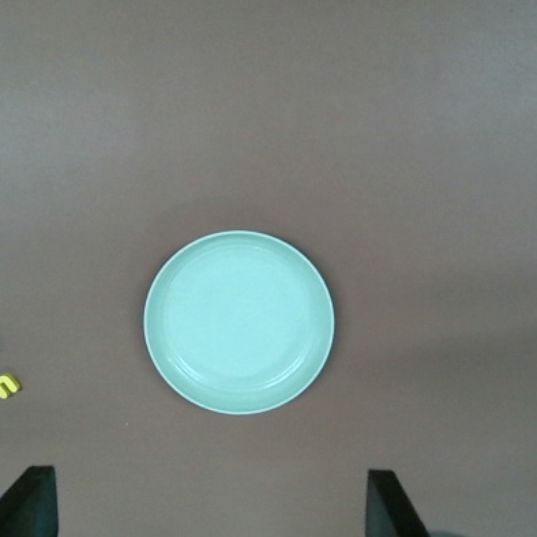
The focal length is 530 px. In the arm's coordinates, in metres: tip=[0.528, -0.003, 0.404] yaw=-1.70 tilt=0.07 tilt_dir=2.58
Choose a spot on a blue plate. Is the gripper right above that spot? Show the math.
Blue plate: pixel (240, 304)
Spot straight below the gripper: (247, 279)
Offset right in the image ≈ -0.009 m
Offset up in the image ≈ -0.027 m
Image right, in the arm's axes = (cos(yaw), sin(yaw)) = (cos(-1.70), sin(-1.70)) = (-0.129, -0.992)
Image up, in the arm's axes = (-sin(yaw), cos(yaw)) = (0.992, -0.129)
Move = offset right × image right + offset up × image up = -0.009 × (-0.129, -0.992) + (-0.027) × (0.992, -0.129) = (-0.026, 0.012) m
Target = tip + move = (0.528, -0.003) + (-0.026, 0.012) = (0.502, 0.009) m
Distance to move = √((-0.026)² + 0.012²) = 0.029 m
Lined up (within 0.02 m)? 0.029 ≥ 0.02, so no
